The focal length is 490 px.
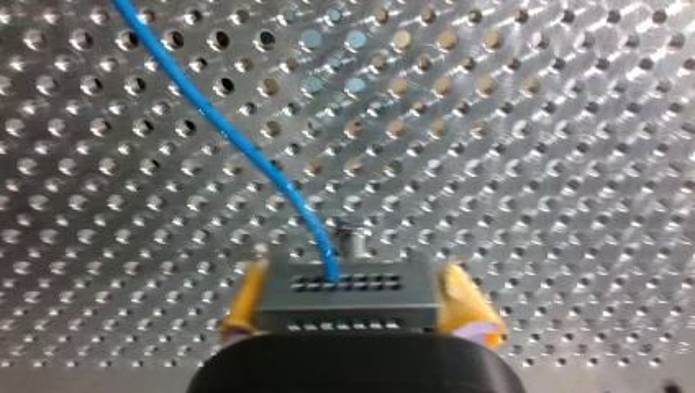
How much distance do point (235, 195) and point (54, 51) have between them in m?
0.101

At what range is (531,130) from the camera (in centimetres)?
23.8

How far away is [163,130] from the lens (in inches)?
9.31

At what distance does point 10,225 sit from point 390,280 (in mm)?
234

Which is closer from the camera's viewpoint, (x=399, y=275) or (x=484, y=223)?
(x=399, y=275)

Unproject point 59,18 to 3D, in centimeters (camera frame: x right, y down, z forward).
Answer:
(-12.5, -8.3, 21.3)

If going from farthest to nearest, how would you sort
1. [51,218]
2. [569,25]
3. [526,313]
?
[526,313] → [51,218] → [569,25]

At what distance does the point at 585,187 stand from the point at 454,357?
0.668ft

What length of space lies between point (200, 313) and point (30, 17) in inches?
6.70

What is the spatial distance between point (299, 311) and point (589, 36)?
18.8 cm

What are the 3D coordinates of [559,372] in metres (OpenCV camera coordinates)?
(0.132, 0.102, 0.312)

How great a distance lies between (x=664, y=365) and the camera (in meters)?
0.311

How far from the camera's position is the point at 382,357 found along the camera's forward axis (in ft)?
0.260

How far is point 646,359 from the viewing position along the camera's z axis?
0.307 metres

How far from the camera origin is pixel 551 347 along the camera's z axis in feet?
1.005

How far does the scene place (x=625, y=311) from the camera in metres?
0.290

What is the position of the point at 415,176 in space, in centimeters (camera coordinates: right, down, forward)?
(3.3, -1.7, 24.9)

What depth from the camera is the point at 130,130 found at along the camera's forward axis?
0.775 ft

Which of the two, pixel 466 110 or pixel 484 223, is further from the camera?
pixel 484 223

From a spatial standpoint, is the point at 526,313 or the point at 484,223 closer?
the point at 484,223

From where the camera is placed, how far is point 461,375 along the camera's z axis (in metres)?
0.078

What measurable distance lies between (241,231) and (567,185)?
17.1 cm

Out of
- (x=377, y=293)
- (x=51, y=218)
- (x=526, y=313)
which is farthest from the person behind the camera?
(x=526, y=313)
